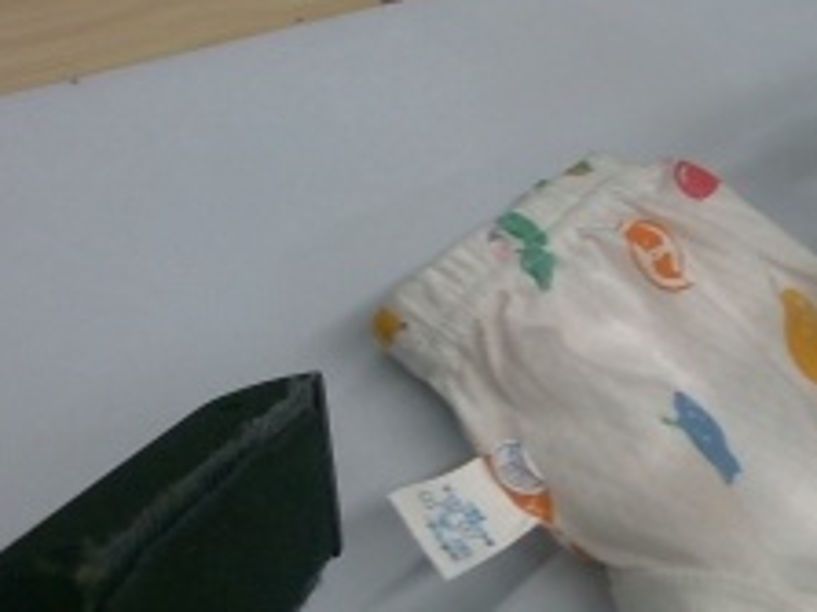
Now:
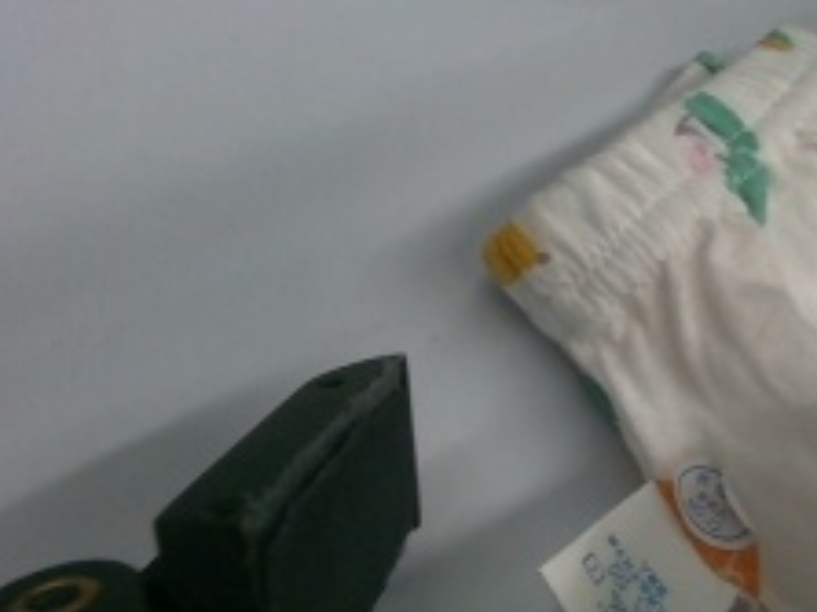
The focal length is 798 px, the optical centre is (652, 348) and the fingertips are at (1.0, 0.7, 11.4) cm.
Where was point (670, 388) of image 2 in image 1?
[490, 398]
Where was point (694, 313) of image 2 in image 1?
[497, 349]
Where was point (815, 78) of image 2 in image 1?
[596, 192]
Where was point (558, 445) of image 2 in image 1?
[433, 450]
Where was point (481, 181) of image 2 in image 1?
[375, 284]
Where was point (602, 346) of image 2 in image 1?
[447, 377]
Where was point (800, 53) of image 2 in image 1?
[594, 175]
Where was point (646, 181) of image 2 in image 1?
[466, 271]
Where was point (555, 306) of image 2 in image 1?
[416, 356]
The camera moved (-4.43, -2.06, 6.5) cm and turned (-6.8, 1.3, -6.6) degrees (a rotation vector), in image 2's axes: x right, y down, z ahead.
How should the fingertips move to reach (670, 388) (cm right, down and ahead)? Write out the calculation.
Same point in image 1: (490, 398)
Lens distortion: small
Corrected for the turn = (490, 398) rotated by (6.8, -1.3, 6.6) degrees = (472, 283)
Parallax in x = 472 − 670 = -198 px
Pixels from centre = 472 − 652 = -180 px
Depth = (focal length × move right − pixels from centre × move ahead) ÷ parallax = (798 × (-4.43) − (-180) × 6.5) ÷ (-198) = (-3535.14 − (-1170)) ÷ (-198) = -2365.14 ÷ (-198) = 11.9 cm
Right of the camera = (x − centre x) × depth ÷ focal length = (670 − 652) × 11.9 ÷ 798 = 0.3 cm
Down from the camera = (y − centre y) × depth ÷ focal length = (388 − 348) × 11.9 ÷ 798 = 0.6 cm
From the fingertips = (right, down, depth) − fingertips = (0.3, 0.6, 11.9) − (1.0, 0.7, 11.4) = (-0.7, -0.1, 0.5) cm
Would closing now pinch that exact spot? maybe
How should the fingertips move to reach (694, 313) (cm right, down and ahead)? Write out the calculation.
Same point in image 1: (497, 349)
Lens distortion: small
Corrected for the turn = (497, 349) rotated by (6.8, -1.3, 6.6) degrees = (483, 235)
Parallax in x = 483 − 694 = -211 px
Pixels from centre = 483 − 652 = -169 px
Depth = (focal length × move right − pixels from centre × move ahead) ÷ parallax = (798 × (-4.43) − (-169) × 6.5) ÷ (-211) = (-3535.14 − (-1098.5)) ÷ (-211) = -2436.64 ÷ (-211) = 11.5 cm
Right of the camera = (x − centre x) × depth ÷ focal length = (694 − 652) × 11.5 ÷ 798 = 0.6 cm
Down from the camera = (y − centre y) × depth ÷ focal length = (313 − 348) × 11.5 ÷ 798 = -0.5 cm
From the fingertips = (right, down, depth) − fingertips = (0.6, -0.5, 11.5) − (1.0, 0.7, 11.4) = (-0.4, -1.2, 0.1) cm
Would closing now pinch that exact spot? maybe
